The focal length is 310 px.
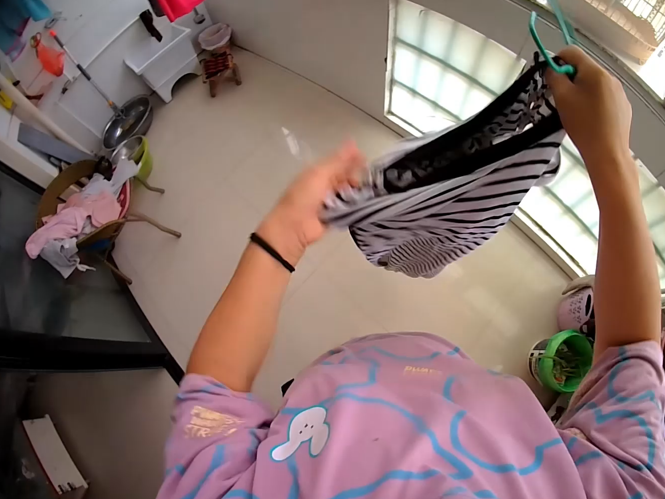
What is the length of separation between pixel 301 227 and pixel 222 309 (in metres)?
0.123

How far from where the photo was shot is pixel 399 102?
1405mm

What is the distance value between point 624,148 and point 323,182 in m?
0.311

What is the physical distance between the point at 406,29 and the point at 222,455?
1357 millimetres

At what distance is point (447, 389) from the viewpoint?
0.249 metres

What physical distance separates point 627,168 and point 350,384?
32.6 cm

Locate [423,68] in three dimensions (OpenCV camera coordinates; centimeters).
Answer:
(36.6, -79.3, 112.1)

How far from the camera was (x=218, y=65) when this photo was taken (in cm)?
161.3

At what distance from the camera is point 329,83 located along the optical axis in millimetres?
1578

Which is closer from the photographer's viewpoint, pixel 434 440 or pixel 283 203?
pixel 434 440

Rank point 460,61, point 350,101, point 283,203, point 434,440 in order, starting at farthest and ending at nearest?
1. point 350,101
2. point 460,61
3. point 283,203
4. point 434,440

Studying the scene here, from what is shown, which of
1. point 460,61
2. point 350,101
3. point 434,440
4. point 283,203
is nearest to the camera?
point 434,440

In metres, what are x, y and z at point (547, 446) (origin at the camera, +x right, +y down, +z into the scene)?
(0.164, 0.153, 0.158)

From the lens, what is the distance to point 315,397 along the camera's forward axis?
0.831 ft

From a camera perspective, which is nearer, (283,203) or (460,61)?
(283,203)

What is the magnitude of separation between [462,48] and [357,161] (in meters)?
0.955

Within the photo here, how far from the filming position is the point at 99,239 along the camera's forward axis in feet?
3.770

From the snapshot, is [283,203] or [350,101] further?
[350,101]

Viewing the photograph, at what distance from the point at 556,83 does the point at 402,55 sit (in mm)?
1163

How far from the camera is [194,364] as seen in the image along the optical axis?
0.296m

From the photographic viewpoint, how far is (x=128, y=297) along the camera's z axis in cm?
135.5

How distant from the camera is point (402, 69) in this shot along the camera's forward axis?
1.213 meters

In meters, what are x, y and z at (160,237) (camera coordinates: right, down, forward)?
(-1.010, -0.089, 1.603)
